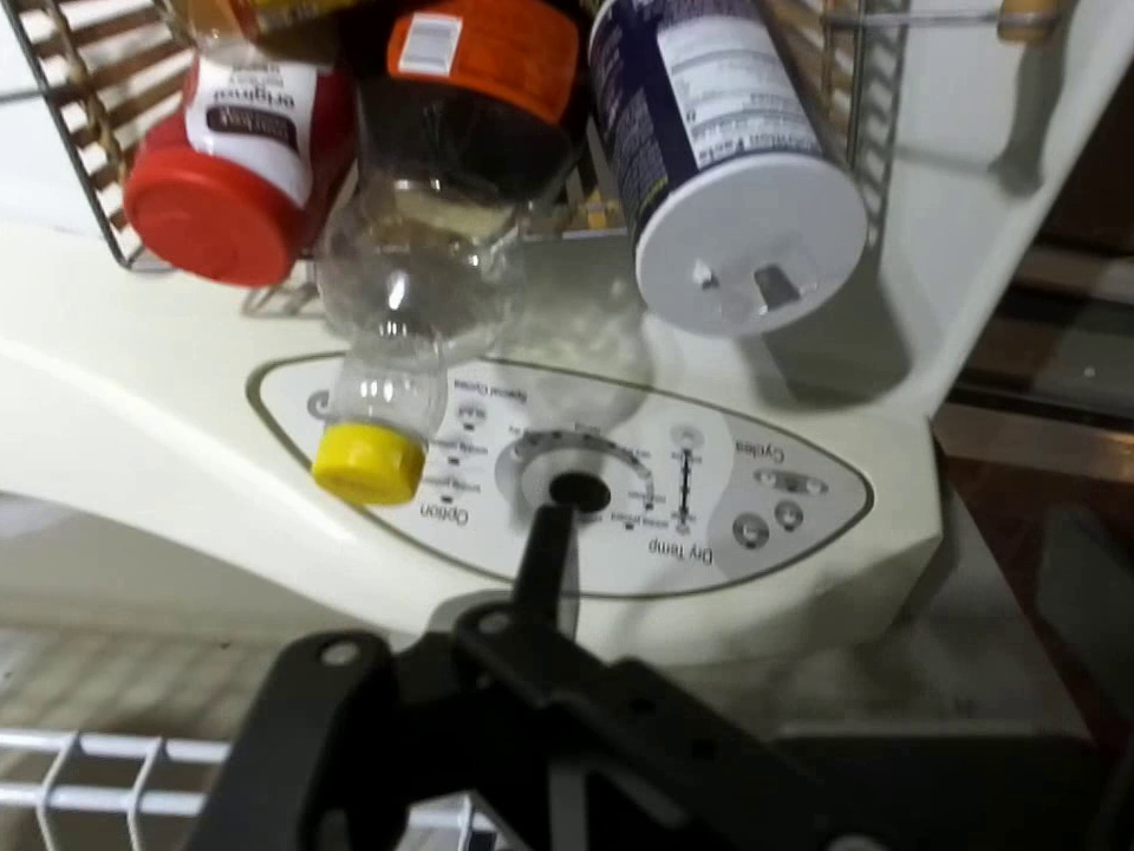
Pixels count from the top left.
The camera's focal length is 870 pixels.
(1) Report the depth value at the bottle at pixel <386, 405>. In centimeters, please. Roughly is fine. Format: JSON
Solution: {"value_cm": 29}
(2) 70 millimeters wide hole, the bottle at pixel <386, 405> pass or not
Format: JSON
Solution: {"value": true}
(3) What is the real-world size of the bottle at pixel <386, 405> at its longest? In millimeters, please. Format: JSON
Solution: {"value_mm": 68}
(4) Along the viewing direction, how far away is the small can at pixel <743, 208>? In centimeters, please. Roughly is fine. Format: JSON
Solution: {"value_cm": 29}
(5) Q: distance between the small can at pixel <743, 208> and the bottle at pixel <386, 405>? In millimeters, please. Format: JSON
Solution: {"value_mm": 137}
